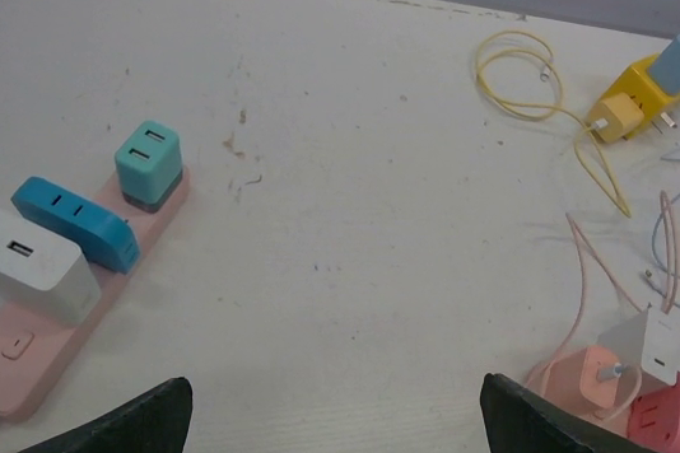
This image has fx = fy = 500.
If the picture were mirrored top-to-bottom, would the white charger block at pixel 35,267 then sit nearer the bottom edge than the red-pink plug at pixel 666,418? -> yes
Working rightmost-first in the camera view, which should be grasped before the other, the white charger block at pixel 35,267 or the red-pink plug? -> the red-pink plug
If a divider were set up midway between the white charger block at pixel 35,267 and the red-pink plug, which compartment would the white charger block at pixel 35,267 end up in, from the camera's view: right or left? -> left
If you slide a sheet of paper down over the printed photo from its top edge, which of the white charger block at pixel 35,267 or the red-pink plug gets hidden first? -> the white charger block
